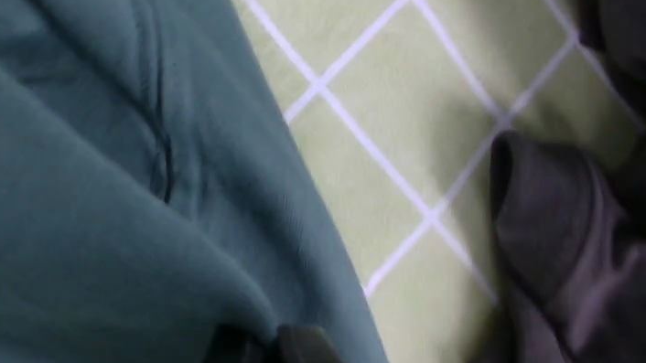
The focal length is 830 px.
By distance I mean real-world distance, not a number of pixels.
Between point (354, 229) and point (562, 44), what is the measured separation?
89mm

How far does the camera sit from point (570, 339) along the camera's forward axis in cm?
21.0

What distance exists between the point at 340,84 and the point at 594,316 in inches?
3.27

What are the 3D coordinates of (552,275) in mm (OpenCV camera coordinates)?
(55, 23, 207)

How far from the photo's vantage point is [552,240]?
210 millimetres

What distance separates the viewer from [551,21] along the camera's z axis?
0.246 m

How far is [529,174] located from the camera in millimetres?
213

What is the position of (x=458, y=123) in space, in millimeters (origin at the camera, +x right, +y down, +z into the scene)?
(36, -15, 227)

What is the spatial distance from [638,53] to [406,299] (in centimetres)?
8.2

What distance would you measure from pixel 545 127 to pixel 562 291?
5.3cm

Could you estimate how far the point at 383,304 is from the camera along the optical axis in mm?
209

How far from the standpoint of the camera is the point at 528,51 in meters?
0.241

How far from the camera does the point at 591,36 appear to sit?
0.795ft

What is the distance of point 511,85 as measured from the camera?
236 millimetres

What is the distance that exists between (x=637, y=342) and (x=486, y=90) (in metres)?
0.074

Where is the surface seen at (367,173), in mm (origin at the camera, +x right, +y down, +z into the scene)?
(11, -2, 212)

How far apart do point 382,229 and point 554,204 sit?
42mm

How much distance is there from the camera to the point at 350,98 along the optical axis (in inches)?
8.34
